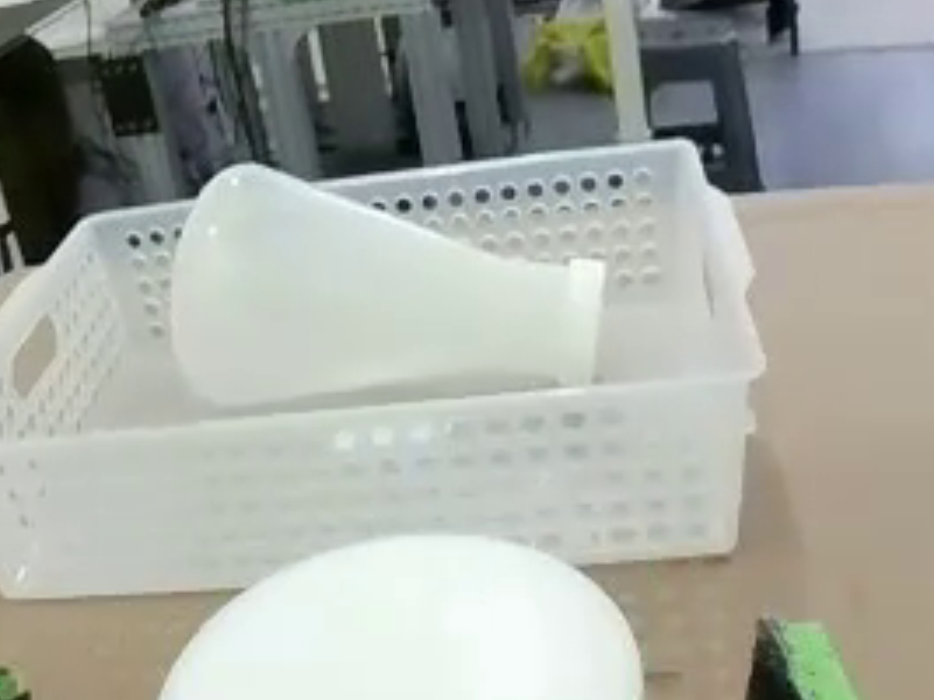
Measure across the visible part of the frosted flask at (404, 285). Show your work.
True size ≈ 16.7 cm
Edge pixels: (173, 285), (603, 285)
Size in pixels = 603 − 173 = 430 px
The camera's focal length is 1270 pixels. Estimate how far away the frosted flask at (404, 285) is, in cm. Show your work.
Distance = focal length × true size / size in pixels = 1270 × 16.7 / 430 = 49.3 cm
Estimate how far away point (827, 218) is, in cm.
61.3
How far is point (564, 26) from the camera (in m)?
3.464
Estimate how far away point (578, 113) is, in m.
3.318
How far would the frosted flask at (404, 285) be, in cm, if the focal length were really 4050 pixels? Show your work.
Distance = focal length × true size / size in pixels = 4050 × 16.7 / 430 = 157.3 cm
